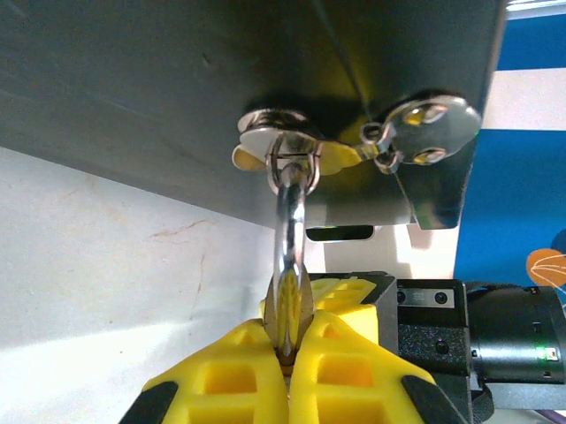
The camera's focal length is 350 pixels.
**Work out how far the silver shackle at (291, 222) is from the camera's viewpoint. [inches] Round it.**
Its depth is about 3 inches.

**What distance is the clasp at (424, 132) from the camera at? [inches] Round it.**
Somewhere near 2 inches.

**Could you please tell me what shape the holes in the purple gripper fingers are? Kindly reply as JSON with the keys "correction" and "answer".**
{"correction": "The gripper fingers are yellow, not purple.", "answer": "The openings in them look roughly rectangular."}

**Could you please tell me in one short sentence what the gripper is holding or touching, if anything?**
The gripper is holding a padlock with a silver shackle.

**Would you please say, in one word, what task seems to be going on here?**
Padlocking

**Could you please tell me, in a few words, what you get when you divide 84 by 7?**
It is twelve.

